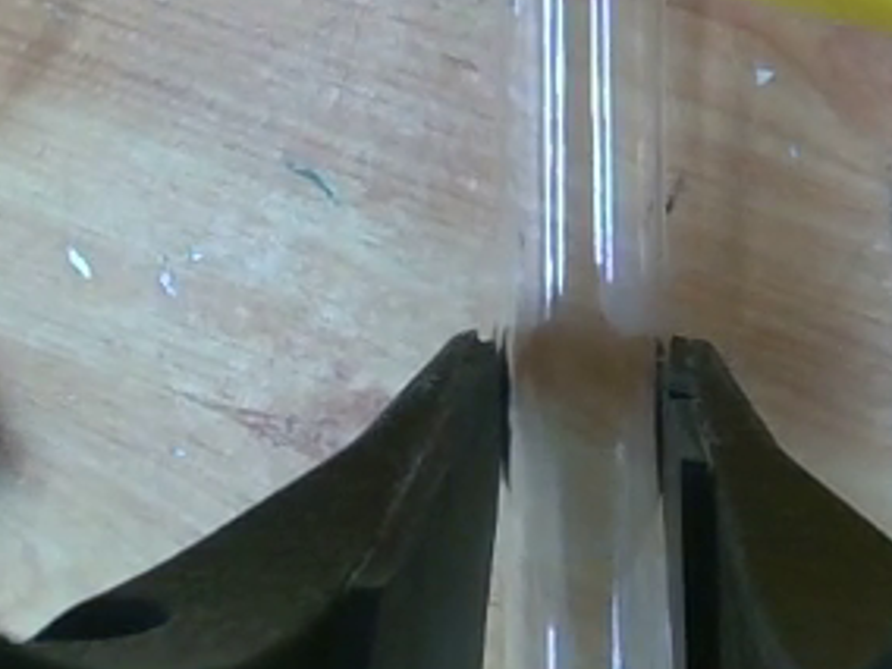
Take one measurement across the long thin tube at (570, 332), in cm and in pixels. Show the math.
Physical size ~ 1.7 cm
Opposite edges: (511, 334), (662, 331)
Size in pixels = sqrt((662 - 511)**2 + (334 - 331)**2) = 151 px
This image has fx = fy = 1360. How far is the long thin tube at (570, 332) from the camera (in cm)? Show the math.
Depth = focal length * physical size / size in pixels = 1360 * 1.7 / 151 = 15.3 cm
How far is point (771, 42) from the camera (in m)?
0.148
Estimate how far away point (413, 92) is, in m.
0.152
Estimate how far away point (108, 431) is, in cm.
16.0
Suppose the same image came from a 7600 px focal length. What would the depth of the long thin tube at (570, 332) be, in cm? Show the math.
Depth = focal length * physical size / size in pixels = 7600 * 1.7 / 151 = 85.6 cm
